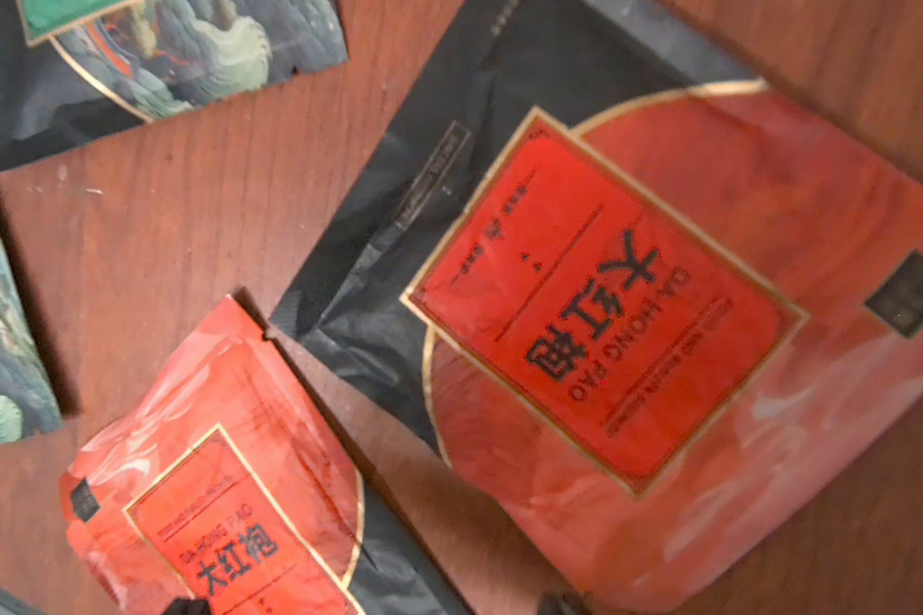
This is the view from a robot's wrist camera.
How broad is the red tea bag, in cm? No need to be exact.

9 cm

